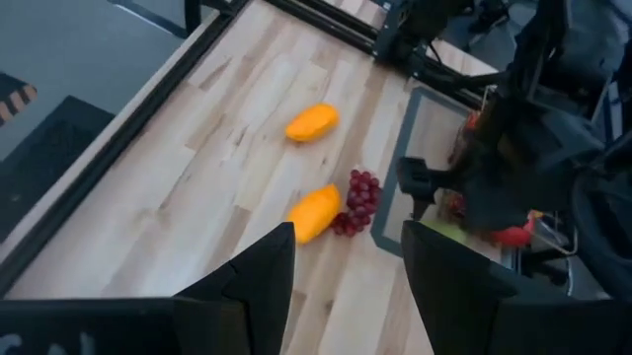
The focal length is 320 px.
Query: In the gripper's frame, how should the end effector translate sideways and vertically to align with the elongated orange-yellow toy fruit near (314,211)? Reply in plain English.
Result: The in-plane displacement from the gripper axis to the elongated orange-yellow toy fruit near (314,211) amounts to 18 mm left and 161 mm down.
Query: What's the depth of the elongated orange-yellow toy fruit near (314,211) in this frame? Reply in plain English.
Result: Somewhere near 501 mm.
